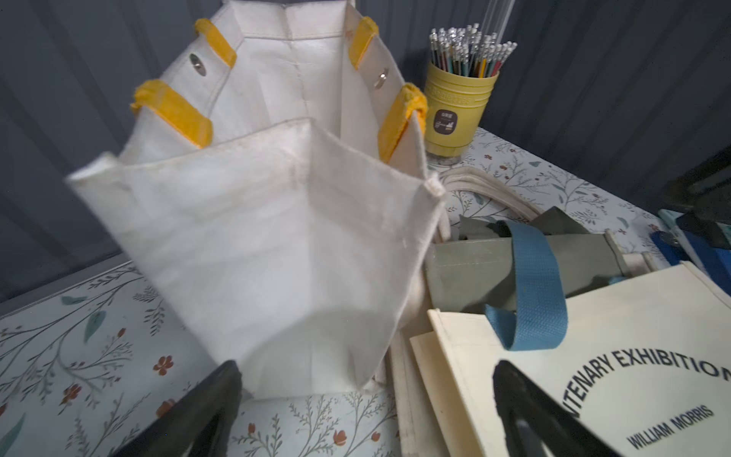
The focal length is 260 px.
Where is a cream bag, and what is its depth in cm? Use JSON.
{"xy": [249, 197], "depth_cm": 10.8}
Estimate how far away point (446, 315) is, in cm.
21.2
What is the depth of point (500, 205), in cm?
44.0
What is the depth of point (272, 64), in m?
0.282
